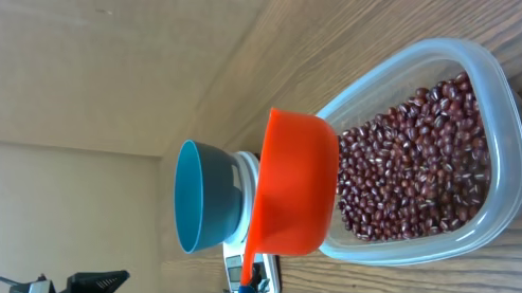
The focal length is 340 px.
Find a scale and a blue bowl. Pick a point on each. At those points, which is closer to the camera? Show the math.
Scale: pixel (246, 172), depth: about 48.6 cm
Blue bowl: pixel (208, 196), depth: about 43.9 cm
Comparison: 43.9 < 48.6
Answer: blue bowl
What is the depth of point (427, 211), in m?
0.222
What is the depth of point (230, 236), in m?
0.504
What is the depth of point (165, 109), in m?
0.881
